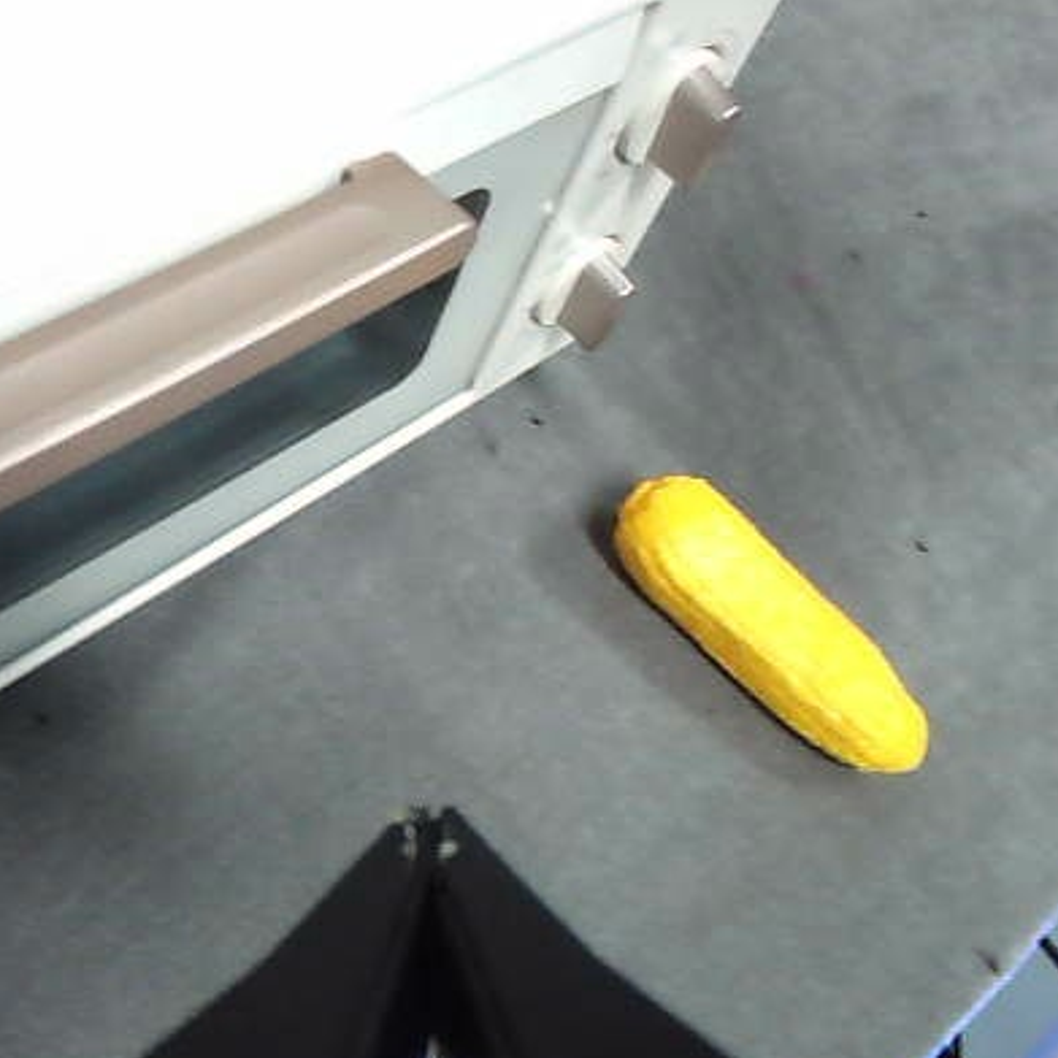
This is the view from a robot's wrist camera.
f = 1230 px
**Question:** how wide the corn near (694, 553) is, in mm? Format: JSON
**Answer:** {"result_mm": 45}

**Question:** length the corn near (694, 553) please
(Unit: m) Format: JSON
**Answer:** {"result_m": 0.138}

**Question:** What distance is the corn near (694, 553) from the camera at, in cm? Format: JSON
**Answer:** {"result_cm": 43.5}

